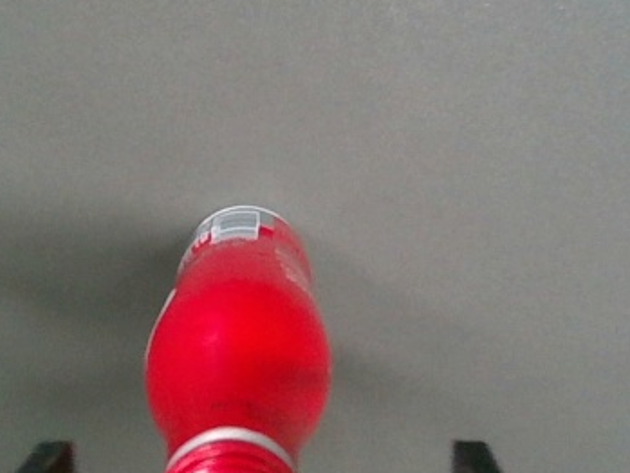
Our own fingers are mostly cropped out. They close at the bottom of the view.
Operator: Which one, up or down in the camera frame, makes the tool point straight at the bottle near (237,349)?
Robot: up
